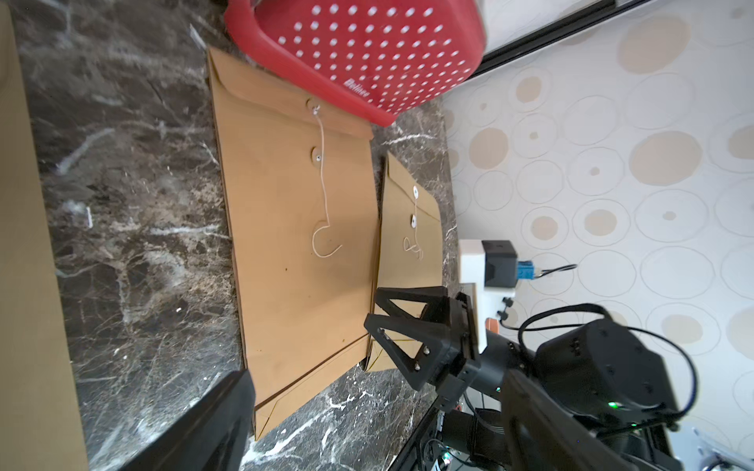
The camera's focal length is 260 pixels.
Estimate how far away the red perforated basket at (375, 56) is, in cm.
30.0
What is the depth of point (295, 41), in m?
0.249
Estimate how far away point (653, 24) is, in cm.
55.1
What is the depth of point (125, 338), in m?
0.178
